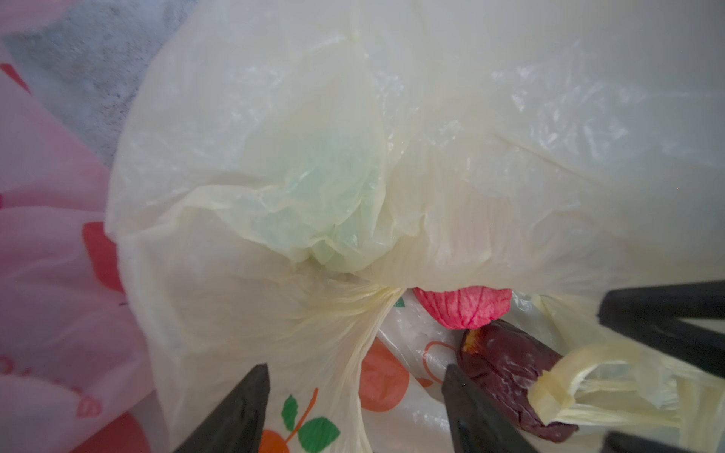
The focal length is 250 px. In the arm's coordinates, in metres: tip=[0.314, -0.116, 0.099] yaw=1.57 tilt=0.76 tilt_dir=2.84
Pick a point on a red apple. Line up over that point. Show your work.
Red apple: at (467, 310)
Going straight down, the gripper lands at: (324, 340)
Offset right in the image ≈ 0.079 m
Offset up in the image ≈ 0.019 m
Image right, in the arm's axes = (cos(yaw), sin(yaw)) = (cos(1.57), sin(1.57)) = (0.001, 1.000)
Image up, in the arm's axes = (-sin(yaw), cos(yaw)) = (-1.000, 0.001)
Move = offset right × image right + offset up × image up = 0.079 × (0.001, 1.000) + 0.019 × (-1.000, 0.001) = (-0.019, 0.079) m
Goal = tip + move = (0.314, -0.116) + (-0.019, 0.079) = (0.295, -0.037) m
Length of the move = √((-0.019)² + 0.079²) = 0.081 m
Lined up before the move (within 0.02 m)? 0.081 ≥ 0.02, so no
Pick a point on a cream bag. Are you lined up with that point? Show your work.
Cream bag: at (274, 117)
Going straight down, the gripper lands at: (324, 340)
Offset right in the image ≈ -0.034 m
Offset up in the image ≈ 0.078 m
Image right, in the arm's axes = (cos(yaw), sin(yaw)) = (cos(1.57), sin(1.57)) = (0.001, 1.000)
Image up, in the arm's axes = (-sin(yaw), cos(yaw)) = (-1.000, 0.001)
Move = offset right × image right + offset up × image up = -0.034 × (0.001, 1.000) + 0.078 × (-1.000, 0.001) = (-0.078, -0.034) m
Goal = tip + move = (0.314, -0.116) + (-0.078, -0.034) = (0.236, -0.150) m
Length of the move = √((-0.078)² + (-0.034)²) = 0.085 m
Lined up (within 0.02 m)? 0.085 ≥ 0.02, so no
